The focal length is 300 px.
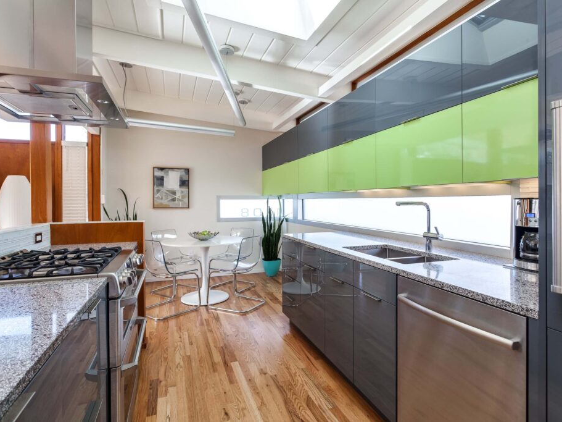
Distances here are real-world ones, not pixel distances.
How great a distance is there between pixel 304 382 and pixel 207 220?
11.3 ft

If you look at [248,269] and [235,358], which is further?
[248,269]

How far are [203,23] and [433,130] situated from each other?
1519mm

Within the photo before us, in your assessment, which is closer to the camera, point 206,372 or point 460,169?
point 460,169

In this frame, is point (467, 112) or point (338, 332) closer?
point (467, 112)

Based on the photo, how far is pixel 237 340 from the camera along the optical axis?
2.69 m

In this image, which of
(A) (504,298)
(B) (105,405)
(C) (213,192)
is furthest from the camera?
(C) (213,192)

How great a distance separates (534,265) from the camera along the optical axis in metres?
1.37

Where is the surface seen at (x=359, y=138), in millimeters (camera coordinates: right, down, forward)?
(668, -610, 2555)

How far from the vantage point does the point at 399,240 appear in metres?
2.58

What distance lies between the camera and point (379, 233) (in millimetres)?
2847

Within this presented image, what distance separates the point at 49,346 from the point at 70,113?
1.67 metres

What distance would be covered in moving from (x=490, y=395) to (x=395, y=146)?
5.14 feet

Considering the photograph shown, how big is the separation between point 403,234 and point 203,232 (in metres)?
2.38

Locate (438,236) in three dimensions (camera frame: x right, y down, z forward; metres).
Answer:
(1.01, 0.17, 1.94)

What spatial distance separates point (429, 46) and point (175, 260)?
3.41 metres

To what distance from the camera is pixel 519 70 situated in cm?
137

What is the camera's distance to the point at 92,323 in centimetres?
109

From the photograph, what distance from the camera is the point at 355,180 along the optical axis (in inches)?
104

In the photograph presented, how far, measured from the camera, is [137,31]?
102 inches

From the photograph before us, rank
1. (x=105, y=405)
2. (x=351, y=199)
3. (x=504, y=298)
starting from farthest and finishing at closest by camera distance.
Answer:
1. (x=351, y=199)
2. (x=105, y=405)
3. (x=504, y=298)

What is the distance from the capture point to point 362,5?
207cm

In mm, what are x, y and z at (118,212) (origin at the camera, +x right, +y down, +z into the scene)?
(-2454, 19, 4605)
